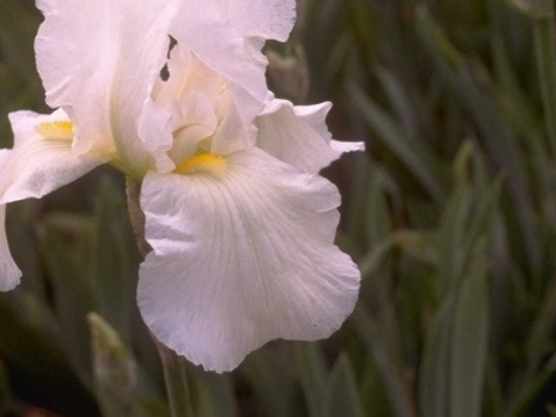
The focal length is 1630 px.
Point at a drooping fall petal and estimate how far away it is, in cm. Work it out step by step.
Pixel: (242, 258)
Edges: (149, 255), (355, 266)
Apparent size = √((355 − 149)² + (266 − 255)²) = 206 px
Physical size ≈ 6.0 cm
Distance from the camera = focal length × physical size ÷ apparent size = 1630 × 6.0 ÷ 206 = 47.5 cm
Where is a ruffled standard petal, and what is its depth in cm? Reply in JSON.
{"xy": [107, 37], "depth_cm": 51.3}
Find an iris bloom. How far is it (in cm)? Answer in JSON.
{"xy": [175, 141], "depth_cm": 52.0}
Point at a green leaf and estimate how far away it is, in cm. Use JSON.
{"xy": [468, 396], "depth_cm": 72.0}
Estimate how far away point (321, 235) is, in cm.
48.9
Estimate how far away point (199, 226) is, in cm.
47.9
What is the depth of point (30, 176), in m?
0.505
